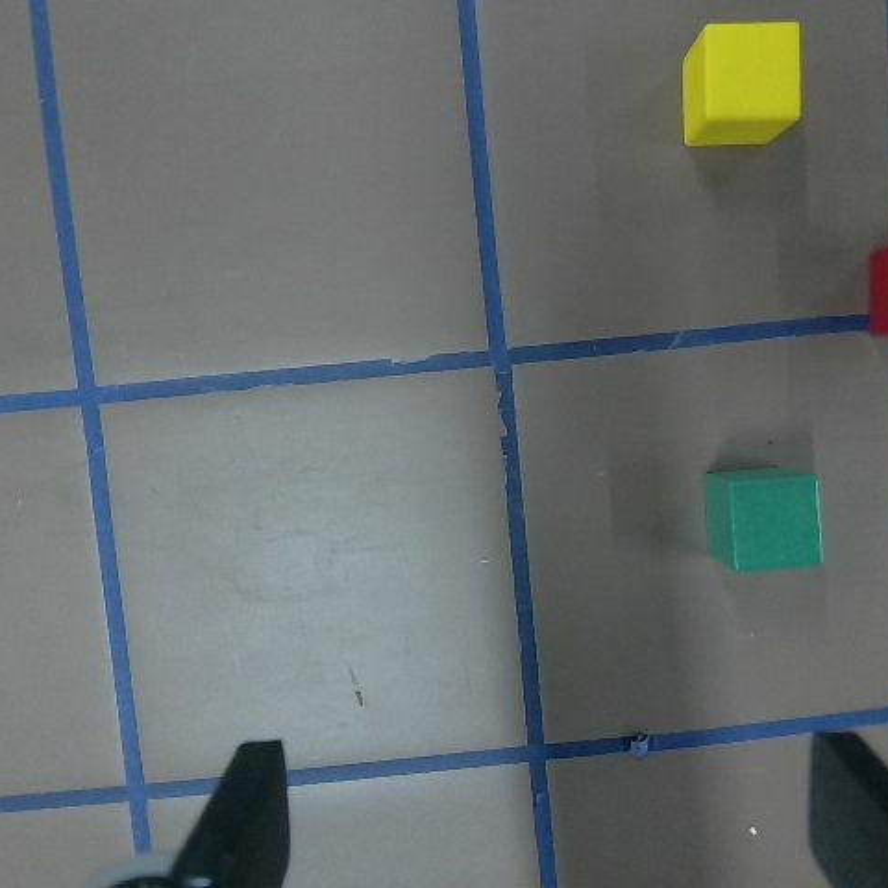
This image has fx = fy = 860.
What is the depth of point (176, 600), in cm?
50.2
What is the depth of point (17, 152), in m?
0.481
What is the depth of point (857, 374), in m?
0.501
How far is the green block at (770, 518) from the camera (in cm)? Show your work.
Real size ≈ 6.0 cm
Edges: (707, 523), (819, 515)
Size in pixels = √((819 - 707)² + (523 - 515)²) = 112 px
Depth = focal length × real size / size in pixels = 860 × 6.0 / 112 = 46.1 cm
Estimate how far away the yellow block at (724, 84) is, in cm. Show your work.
Real size ≈ 6.0 cm
Edges: (683, 84), (800, 84)
Size in pixels = 800 - 683 = 117 px
Depth = focal length × real size / size in pixels = 860 × 6.0 / 117 = 44.1 cm
